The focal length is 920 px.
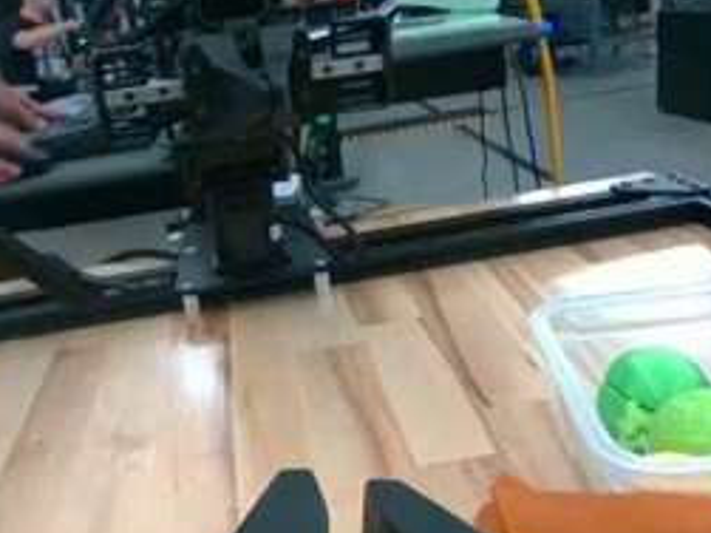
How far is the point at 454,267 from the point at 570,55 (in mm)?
5303

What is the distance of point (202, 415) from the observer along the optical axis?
0.557 m

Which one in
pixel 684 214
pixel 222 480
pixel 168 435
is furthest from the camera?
pixel 684 214

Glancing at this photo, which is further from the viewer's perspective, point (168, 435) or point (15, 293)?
point (15, 293)

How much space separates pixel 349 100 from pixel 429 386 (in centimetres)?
19.1

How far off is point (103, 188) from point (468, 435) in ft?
2.321

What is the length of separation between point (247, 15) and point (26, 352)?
0.317 metres

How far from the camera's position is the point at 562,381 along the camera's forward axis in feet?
1.293

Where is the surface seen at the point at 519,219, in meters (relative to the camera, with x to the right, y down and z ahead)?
(0.141, -0.039, 0.842)

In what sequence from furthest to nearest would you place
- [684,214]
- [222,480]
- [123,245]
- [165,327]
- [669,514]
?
[123,245]
[684,214]
[165,327]
[222,480]
[669,514]

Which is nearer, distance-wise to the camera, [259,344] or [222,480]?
[222,480]

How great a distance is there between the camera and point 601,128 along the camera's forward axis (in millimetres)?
4844

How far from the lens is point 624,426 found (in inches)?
16.79

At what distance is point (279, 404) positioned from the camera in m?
0.559

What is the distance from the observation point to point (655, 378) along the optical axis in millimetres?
434

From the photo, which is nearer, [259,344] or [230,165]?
[259,344]

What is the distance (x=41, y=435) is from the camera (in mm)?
556

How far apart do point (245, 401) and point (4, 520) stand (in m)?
0.166

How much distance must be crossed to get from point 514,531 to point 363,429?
7.80 inches

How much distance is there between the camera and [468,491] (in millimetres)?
442

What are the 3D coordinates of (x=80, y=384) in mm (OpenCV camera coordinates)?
(-194, 82, 625)

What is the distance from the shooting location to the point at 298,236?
80.2 cm

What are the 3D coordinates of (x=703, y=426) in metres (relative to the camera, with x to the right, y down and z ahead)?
(0.141, 0.067, 0.393)
